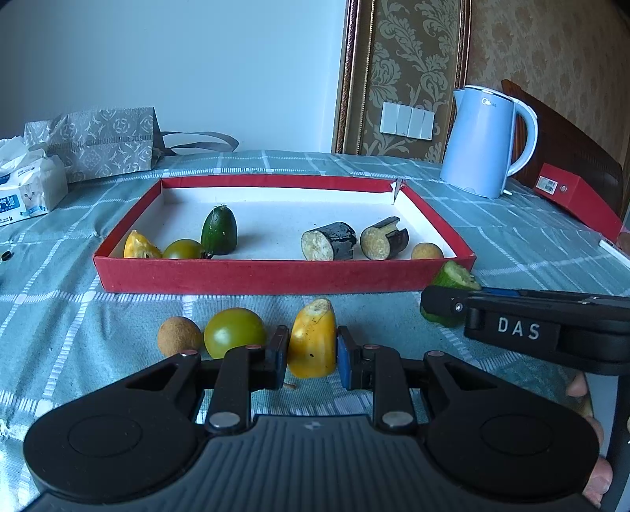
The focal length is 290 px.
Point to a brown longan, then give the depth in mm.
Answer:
[179,335], 146 mm

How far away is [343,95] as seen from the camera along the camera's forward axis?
648 mm

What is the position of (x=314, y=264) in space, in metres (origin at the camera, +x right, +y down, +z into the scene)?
(0.002, 0.001, 0.200)

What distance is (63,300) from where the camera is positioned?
175 mm

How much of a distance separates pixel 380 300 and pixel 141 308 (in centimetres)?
18.2

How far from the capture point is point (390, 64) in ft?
2.079

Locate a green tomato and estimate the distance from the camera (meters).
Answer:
(234, 331), 0.145 meters

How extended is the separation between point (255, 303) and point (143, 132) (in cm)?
41.7

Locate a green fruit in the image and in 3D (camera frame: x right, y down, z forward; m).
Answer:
(219, 230), at (-0.077, -0.026, 0.236)

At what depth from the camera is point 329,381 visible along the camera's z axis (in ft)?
0.515

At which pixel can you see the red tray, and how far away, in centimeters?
(276, 276), 20.2 centimeters

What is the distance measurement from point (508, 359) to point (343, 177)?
0.285 m

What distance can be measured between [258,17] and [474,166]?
25.01 inches

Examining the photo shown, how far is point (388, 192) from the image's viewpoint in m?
0.382

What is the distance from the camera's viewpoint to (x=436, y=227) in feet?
0.961

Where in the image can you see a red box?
[575,197]

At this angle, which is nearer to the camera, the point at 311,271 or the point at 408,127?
the point at 311,271

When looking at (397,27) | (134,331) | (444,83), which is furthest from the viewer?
(444,83)

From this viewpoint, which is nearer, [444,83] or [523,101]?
[444,83]

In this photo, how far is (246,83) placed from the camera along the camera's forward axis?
64.5cm

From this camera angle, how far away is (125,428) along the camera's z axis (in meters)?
0.049

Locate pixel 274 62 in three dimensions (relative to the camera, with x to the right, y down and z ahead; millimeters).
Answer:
(-95, -516, 628)
